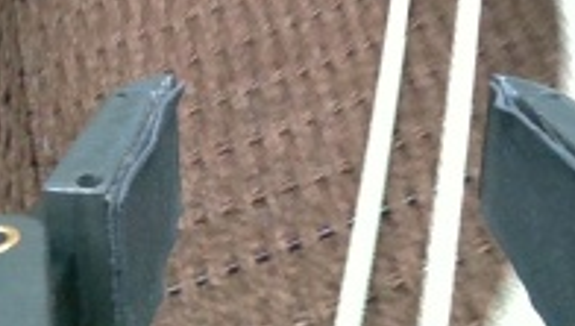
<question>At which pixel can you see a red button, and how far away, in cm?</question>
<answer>no red button visible</answer>
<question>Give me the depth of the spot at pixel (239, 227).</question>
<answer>25.6cm</answer>
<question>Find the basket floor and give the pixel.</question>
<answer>(233, 30)</answer>
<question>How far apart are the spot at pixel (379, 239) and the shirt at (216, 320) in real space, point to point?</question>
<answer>not in view</answer>
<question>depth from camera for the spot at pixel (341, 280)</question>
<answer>24.3cm</answer>
